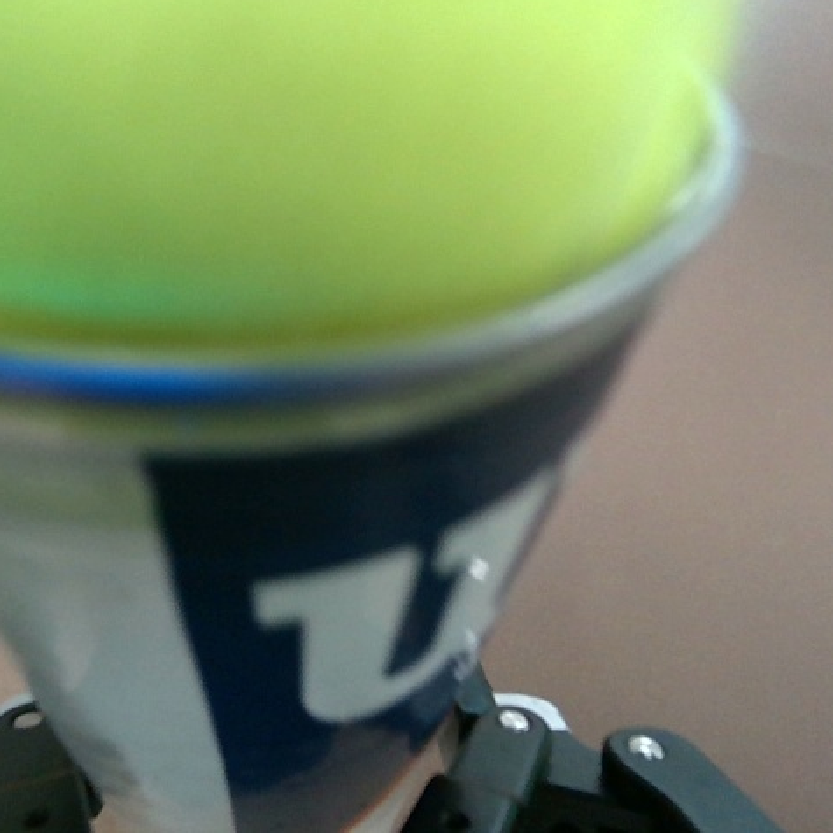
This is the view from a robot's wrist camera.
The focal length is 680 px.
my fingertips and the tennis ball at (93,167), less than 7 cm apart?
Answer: No.
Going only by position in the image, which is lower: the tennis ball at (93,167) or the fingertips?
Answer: The fingertips.
